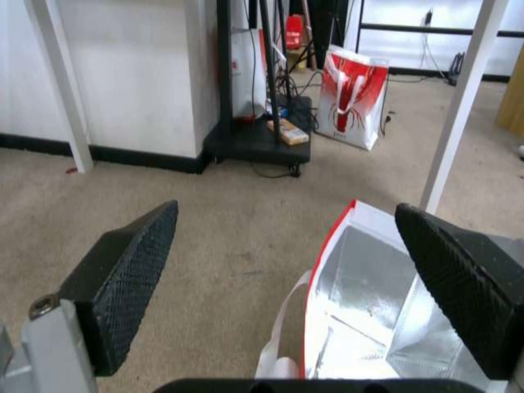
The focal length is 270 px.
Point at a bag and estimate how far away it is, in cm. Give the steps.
Position in the image: (353, 78)
Edge pixels: (320, 93), (382, 102)
Apparent size = sqrt((382 - 320)^2 + (102 - 93)^2) = 63 px
Actual size ≈ 27.5 cm
Depth = focal length * actual size / apparent size = 270 * 27.5 / 63 = 117.9 cm
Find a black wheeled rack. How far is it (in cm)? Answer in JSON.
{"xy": [237, 140], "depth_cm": 103.9}
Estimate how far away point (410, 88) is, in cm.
219.1
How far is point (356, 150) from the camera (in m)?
1.21
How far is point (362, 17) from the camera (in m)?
2.48
